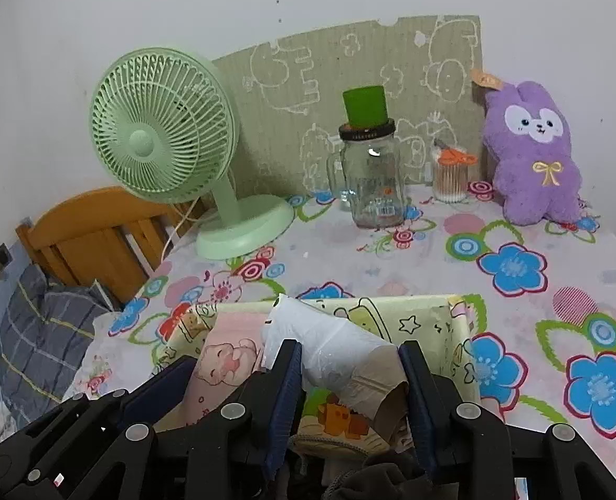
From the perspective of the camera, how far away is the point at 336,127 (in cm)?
50.5

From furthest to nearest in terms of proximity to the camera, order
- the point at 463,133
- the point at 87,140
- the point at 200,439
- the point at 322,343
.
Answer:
1. the point at 87,140
2. the point at 463,133
3. the point at 322,343
4. the point at 200,439

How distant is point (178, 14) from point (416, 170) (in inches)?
20.22

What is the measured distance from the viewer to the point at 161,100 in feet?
0.995

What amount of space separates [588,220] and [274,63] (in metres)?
0.535

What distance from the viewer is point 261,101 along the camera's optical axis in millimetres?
507

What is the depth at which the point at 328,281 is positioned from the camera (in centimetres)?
37.0

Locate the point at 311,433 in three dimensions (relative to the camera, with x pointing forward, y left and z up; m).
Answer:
(0.152, 0.001, -0.097)

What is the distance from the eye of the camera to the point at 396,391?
94 millimetres

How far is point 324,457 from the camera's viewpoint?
15.7 centimetres

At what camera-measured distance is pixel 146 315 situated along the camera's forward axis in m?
0.410

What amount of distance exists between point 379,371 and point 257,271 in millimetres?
335

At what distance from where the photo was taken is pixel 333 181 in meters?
0.562

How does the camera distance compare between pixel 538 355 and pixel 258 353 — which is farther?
pixel 538 355

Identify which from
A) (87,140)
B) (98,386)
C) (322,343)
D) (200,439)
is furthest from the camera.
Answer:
(87,140)

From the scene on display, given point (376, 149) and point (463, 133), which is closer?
point (376, 149)

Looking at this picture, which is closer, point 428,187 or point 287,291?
point 287,291

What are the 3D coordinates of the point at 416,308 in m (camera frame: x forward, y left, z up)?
(0.182, -0.064, -0.035)

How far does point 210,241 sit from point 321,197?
0.202 m

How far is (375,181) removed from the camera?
38.7 cm

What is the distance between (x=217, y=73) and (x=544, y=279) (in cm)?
41.9

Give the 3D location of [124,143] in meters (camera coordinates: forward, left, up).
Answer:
(0.334, 0.227, 0.130)
